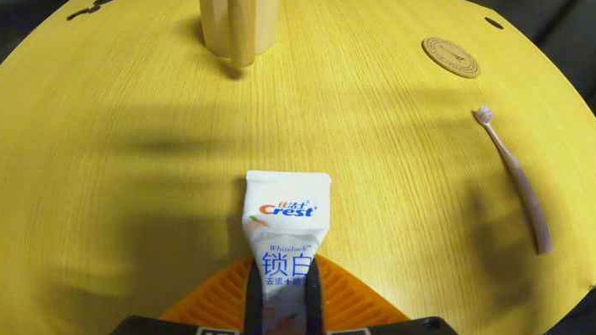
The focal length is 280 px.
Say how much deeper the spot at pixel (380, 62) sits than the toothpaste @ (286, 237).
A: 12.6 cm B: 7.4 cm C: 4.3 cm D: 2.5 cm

A

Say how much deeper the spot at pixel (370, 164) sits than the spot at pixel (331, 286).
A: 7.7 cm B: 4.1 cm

A

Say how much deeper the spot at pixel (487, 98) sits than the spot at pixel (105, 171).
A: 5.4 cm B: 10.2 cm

B

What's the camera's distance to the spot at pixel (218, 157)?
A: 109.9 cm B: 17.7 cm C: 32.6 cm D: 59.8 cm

B

